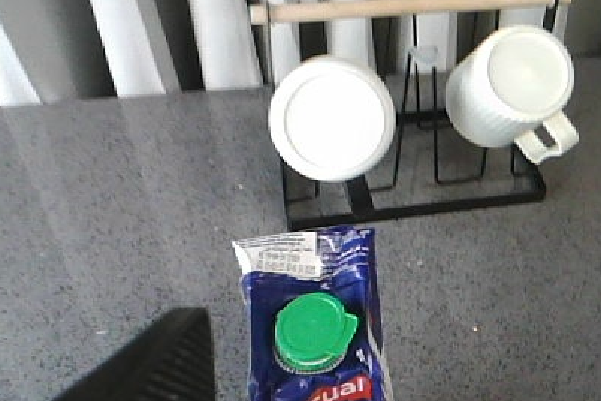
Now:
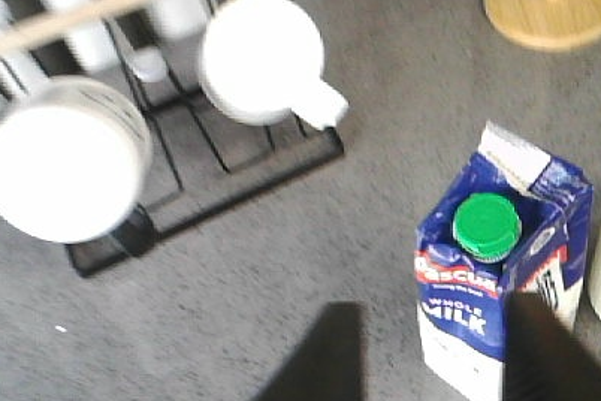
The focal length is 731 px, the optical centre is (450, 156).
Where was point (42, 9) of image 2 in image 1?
hidden
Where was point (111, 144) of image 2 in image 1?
[380, 98]
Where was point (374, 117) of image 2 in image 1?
[577, 178]
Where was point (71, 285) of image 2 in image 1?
[277, 233]
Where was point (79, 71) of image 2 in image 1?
hidden
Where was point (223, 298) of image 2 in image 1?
[407, 284]
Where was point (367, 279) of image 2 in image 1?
[544, 309]
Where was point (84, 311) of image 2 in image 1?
hidden
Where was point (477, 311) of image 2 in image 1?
out of view
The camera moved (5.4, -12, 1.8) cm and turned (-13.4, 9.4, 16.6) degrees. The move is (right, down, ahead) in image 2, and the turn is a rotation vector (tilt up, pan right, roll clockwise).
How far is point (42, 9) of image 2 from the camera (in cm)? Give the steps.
Same point in image 1: hidden, so can't triangulate
Depth by eye ~ 65.7 cm
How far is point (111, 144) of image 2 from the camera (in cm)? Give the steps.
Same point in image 1: (380, 98)
Lens distortion: small
Corrected for the turn = (380, 98) rotated by (13.4, -9.4, -16.6) degrees = (210, -40)
Disparity in y = -40 - 144 = -184 px
Pixels from centre = -40 - 156 = -196 px
Depth = (focal length * move down - pixels from centre * move ahead) / disparity = (731 * (-12) - (-196) * 1.8) / (-184) = (-8772 - (-352.8)) / (-184) = -8419.2 / (-184) = 45.8 cm
